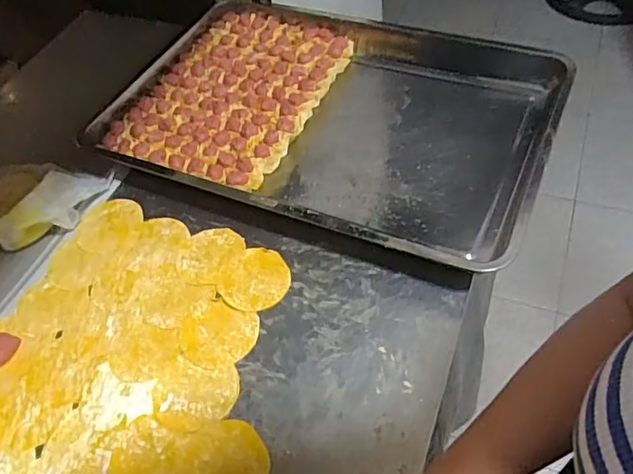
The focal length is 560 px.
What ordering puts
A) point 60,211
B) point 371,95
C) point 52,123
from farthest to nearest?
1. point 52,123
2. point 371,95
3. point 60,211

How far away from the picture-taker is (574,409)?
0.352 m

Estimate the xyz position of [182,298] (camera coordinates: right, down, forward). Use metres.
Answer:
(-0.152, 0.069, 0.647)

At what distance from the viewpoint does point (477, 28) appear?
2496mm

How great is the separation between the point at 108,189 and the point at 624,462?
68.8 centimetres

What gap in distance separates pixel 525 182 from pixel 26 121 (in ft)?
2.432

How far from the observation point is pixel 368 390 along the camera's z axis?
55.6 centimetres

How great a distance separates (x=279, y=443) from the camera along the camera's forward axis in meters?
0.533

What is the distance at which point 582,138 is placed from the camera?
1.743 meters

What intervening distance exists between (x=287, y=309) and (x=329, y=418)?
0.131 m

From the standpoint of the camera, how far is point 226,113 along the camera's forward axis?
78.6 cm

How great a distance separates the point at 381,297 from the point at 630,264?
45.53 inches

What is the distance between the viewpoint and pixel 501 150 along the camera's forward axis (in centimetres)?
71.4

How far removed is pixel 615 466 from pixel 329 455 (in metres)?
0.345

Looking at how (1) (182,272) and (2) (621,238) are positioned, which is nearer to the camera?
(1) (182,272)

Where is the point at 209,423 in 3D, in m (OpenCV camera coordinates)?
(-0.104, 0.180, 0.556)

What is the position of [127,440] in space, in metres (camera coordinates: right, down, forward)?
(-0.181, 0.194, 0.553)

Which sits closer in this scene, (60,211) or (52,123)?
(60,211)

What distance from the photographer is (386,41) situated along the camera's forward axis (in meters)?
0.849

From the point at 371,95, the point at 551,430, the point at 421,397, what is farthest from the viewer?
the point at 371,95

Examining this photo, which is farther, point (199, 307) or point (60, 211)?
point (60, 211)

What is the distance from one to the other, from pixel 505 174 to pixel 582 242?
975 mm

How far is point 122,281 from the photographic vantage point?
2.195 ft
